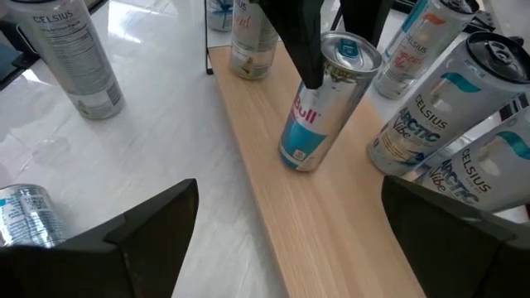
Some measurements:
Question: Would the blue-and-silver can make it through a 2 centimeters-wide passage?
A. Yes
B. No
Answer: B

Question: Identify whichever of the shelf and the blue-and-silver can lies farther from the camera.
A. the shelf
B. the blue-and-silver can
Answer: A

Question: What is the true 3D distance from the blue-and-silver can @ (319,103) to the shelf @ (331,223)?
A. 13.2 centimeters
B. 6.7 centimeters
Answer: A

